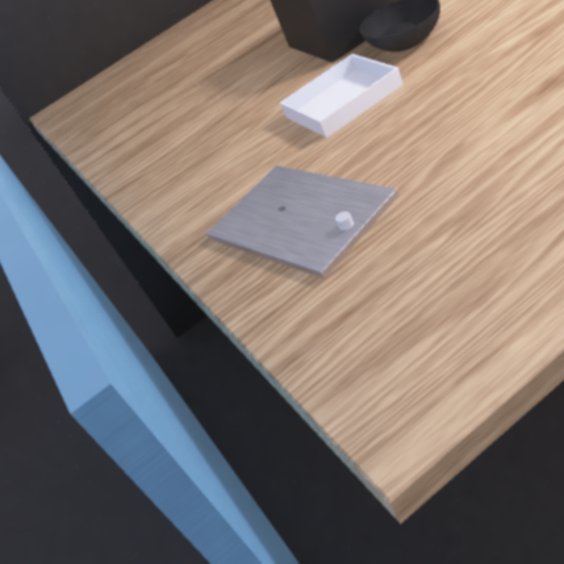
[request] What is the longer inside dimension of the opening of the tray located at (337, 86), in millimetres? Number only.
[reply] 111
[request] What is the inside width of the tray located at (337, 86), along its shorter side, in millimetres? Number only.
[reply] 90
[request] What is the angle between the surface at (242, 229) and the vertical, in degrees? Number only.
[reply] 90
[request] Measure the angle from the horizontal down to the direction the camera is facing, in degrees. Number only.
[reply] 39
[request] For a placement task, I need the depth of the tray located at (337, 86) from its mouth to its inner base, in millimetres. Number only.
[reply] 20
